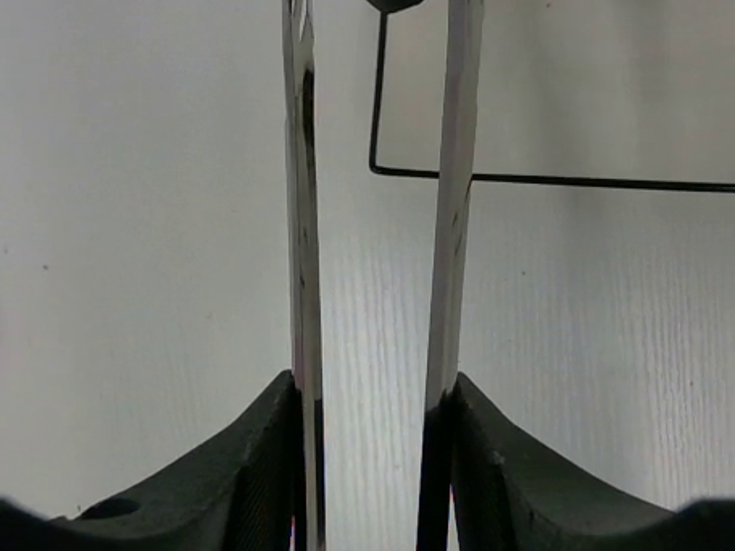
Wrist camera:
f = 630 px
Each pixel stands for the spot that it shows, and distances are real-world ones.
How far is the point at (734, 113) located from the point at (197, 192)? Tell me briefly.
About 23.1 cm, straight-line.
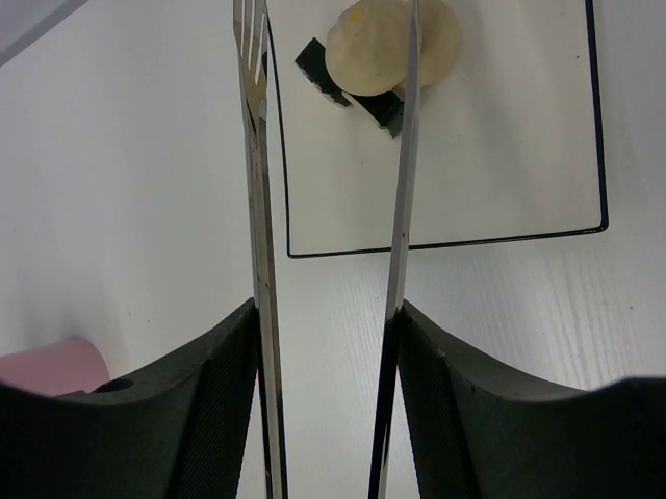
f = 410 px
How far is the point at (403, 348) located from the point at (46, 97)? Tell me briefly.
About 55.3 cm, straight-line.
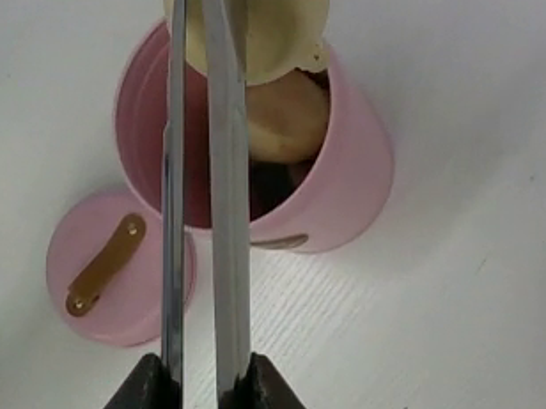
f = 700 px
How far is the point at (426, 4) located from the point at (6, 185)? Tell me briefly.
About 32.1 cm, straight-line.
